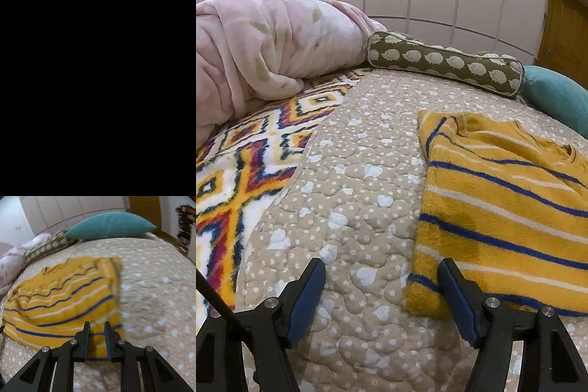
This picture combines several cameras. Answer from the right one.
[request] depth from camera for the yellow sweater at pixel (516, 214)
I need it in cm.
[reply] 12.1 cm
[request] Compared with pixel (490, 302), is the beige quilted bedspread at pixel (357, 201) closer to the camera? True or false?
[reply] False
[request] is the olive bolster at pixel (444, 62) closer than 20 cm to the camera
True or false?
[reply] False
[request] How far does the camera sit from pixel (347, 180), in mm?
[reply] 171 mm
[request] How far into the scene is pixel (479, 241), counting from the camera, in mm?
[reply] 116 mm
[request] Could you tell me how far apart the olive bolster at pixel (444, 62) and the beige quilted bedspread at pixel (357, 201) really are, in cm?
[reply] 44.1 cm
